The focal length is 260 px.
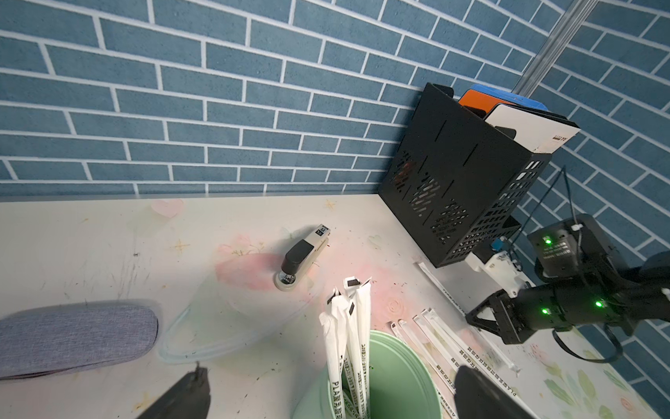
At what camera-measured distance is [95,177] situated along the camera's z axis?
1.469ft

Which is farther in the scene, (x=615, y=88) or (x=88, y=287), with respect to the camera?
(x=615, y=88)

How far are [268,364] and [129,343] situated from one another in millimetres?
164

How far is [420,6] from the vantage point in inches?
19.41

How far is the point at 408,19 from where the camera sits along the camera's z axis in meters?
0.499

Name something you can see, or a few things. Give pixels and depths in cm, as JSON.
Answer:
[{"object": "black perforated file holder", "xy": [463, 185], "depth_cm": 52.0}, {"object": "stapler", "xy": [301, 254], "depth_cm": 42.0}, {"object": "grey pouch", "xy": [57, 339], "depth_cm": 26.4}, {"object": "mint-green cup", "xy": [402, 379], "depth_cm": 24.6}]

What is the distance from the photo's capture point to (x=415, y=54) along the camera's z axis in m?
0.549

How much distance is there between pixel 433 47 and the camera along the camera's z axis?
55.7 cm

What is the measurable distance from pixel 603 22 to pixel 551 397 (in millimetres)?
738

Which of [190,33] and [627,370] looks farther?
[627,370]

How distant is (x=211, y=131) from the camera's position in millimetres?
478

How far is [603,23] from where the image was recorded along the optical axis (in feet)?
2.011

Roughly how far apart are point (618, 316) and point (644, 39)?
586 mm

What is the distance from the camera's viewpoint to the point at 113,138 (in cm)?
42.4

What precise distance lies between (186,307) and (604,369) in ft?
2.635

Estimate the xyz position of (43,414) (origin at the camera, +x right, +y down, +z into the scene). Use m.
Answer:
(-0.289, 0.189, 0.242)

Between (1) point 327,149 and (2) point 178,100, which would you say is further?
(1) point 327,149

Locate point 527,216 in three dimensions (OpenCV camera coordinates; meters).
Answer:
(0.535, 0.022, 0.739)
